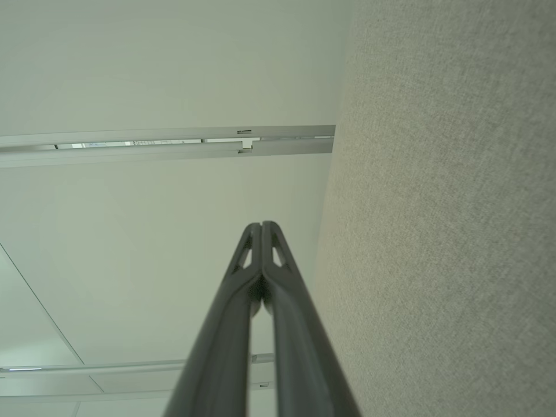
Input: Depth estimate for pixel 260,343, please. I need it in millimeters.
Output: 1234 mm
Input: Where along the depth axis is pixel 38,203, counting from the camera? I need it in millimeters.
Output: 700 mm
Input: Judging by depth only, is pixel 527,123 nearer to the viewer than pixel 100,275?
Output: yes
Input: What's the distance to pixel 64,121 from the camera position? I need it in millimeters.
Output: 619 mm
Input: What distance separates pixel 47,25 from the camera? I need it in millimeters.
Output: 516 mm
